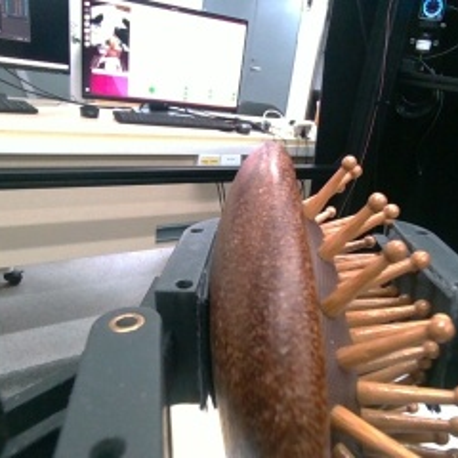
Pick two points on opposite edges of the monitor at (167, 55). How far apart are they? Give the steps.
Physical span ≈ 60.5 cm
Edge pixels: (82, 45), (241, 65)
Span in pixels = √((241 − 82)² + (65 − 45)²) = 160 px
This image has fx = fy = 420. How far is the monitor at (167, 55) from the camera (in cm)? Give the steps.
Distance = focal length × physical span / span in pixels = 420 × 60.5 / 160 = 158.8 cm
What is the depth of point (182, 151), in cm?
134.3
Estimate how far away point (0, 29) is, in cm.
131.6
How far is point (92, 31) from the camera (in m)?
1.423
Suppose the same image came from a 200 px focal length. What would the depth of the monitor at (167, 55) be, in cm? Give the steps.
Distance = focal length × physical span / span in pixels = 200 × 60.5 / 160 = 75.6 cm
